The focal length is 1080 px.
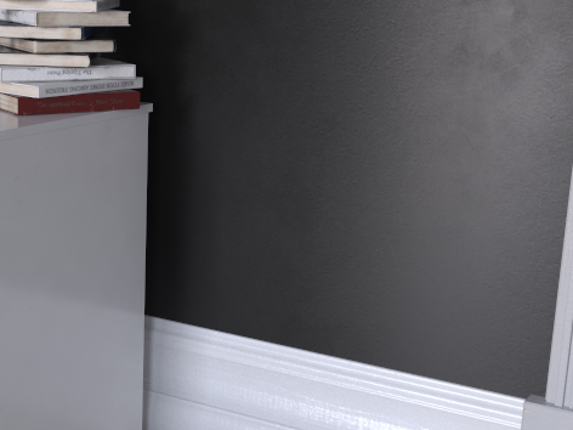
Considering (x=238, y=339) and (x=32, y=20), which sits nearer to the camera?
(x=32, y=20)

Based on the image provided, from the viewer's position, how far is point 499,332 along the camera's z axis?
2.34m

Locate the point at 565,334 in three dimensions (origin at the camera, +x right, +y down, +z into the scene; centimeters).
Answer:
(56, 24, 225)

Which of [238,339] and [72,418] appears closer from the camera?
[72,418]

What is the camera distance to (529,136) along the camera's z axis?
223 cm

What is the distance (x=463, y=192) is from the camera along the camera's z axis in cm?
232

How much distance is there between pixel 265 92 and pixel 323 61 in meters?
0.16

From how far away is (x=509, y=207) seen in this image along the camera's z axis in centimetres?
228

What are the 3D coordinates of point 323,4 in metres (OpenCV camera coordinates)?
(0.08, -0.46, 2.37)

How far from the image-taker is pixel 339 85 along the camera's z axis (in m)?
2.39

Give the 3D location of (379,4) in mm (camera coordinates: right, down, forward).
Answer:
(195, -447, 2318)

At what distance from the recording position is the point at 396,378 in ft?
8.06

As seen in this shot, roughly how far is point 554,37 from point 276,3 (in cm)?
61

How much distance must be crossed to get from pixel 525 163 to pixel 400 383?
0.57 metres

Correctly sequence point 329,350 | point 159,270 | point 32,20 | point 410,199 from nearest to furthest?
point 32,20 < point 410,199 < point 329,350 < point 159,270

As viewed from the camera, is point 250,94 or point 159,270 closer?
point 250,94

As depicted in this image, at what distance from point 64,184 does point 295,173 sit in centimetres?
54

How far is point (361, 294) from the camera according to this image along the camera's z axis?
96.9 inches

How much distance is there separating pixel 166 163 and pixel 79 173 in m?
0.38

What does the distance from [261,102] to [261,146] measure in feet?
0.33

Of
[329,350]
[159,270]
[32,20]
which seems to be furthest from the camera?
[159,270]

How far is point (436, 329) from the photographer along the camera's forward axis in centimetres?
240

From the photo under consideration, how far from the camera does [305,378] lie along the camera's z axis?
2.54m
